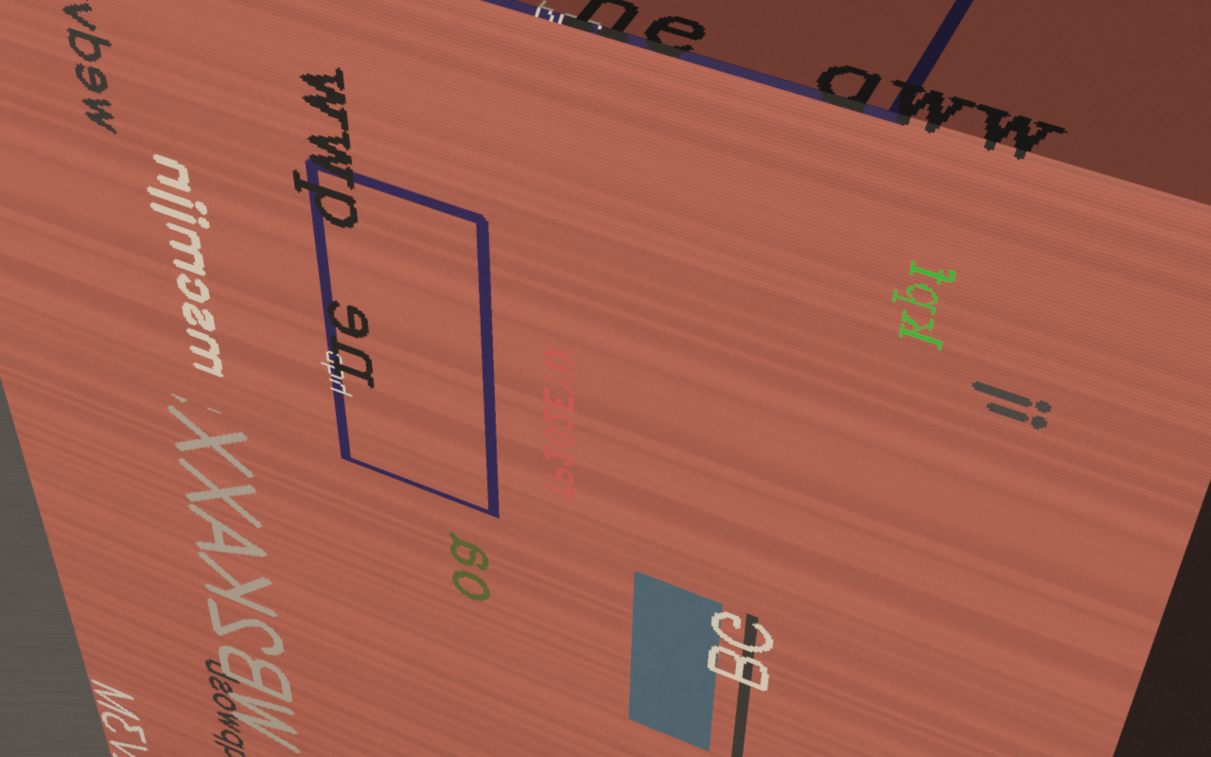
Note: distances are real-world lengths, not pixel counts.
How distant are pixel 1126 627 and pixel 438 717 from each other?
5.54 inches

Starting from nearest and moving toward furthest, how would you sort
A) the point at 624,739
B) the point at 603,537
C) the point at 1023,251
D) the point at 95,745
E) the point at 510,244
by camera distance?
the point at 1023,251 < the point at 510,244 < the point at 603,537 < the point at 624,739 < the point at 95,745

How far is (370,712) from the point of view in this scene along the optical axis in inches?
14.45

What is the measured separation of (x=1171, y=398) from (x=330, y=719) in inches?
7.74

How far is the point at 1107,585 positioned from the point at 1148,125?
0.216 ft

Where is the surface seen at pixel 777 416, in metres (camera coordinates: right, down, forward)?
(0.023, 0.005, 0.264)

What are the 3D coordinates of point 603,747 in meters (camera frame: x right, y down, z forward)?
(0.000, 0.063, 0.339)

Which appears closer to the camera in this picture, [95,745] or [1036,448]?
[1036,448]

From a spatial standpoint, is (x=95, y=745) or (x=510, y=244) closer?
(x=510, y=244)

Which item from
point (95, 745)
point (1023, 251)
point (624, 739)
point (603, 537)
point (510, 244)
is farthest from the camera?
point (95, 745)

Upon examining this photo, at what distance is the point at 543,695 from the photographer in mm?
336

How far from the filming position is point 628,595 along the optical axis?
306 mm

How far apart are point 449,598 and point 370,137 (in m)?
0.095

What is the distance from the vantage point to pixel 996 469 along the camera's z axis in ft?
0.828

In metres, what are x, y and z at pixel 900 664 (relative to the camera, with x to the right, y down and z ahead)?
(0.043, 0.042, 0.288)

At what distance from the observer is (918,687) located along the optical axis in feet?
0.949

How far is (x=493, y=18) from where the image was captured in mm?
240

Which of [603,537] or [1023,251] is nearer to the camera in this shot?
[1023,251]

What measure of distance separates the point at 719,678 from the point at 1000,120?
0.119m

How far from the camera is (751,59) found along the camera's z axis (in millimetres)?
230

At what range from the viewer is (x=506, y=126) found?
0.823 ft

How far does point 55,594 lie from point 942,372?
0.352m

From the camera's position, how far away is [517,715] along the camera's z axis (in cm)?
34.5
